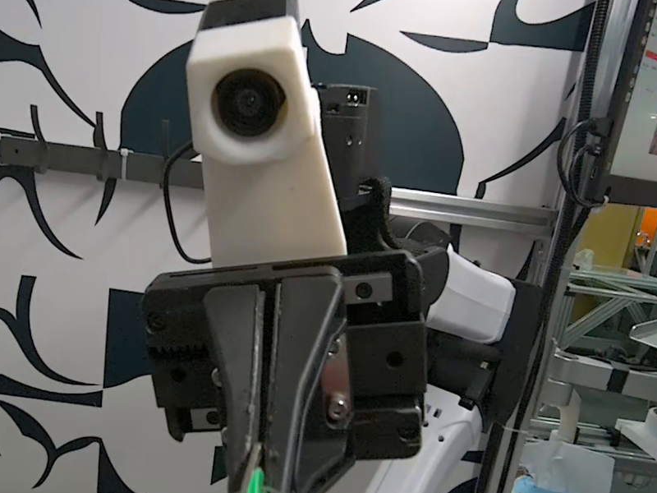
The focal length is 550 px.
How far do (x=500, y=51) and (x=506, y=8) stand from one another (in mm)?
43

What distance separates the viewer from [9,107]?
2.157ft

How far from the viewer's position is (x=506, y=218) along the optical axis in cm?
72.1

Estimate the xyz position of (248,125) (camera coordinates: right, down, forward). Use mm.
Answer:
(-24, -32, 163)

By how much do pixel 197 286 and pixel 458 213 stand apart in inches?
22.20

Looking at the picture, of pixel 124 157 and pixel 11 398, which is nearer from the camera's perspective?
pixel 124 157

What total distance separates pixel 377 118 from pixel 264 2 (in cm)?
12.4

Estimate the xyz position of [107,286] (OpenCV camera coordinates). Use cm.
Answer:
(-29.4, 4.9, 69.6)

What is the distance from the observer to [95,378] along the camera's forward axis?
2.327 feet

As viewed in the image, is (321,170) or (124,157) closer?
(321,170)

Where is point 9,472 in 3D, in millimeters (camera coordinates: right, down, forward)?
(-465, 308, 711)

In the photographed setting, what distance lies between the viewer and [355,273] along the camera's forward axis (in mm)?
203

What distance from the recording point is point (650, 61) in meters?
0.587

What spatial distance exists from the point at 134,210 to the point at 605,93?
55.8cm

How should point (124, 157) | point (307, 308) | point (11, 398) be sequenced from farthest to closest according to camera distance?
point (11, 398) > point (124, 157) > point (307, 308)

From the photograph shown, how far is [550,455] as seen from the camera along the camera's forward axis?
87.4cm

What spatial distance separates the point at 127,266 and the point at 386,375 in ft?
1.880

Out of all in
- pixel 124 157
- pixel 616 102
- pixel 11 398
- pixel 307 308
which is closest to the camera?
pixel 307 308

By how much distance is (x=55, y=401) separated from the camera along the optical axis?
707 millimetres

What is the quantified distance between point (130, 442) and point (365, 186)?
59.5 cm

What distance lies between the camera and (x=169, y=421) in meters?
0.203

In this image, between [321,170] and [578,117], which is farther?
[578,117]

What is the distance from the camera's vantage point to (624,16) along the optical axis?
0.691m
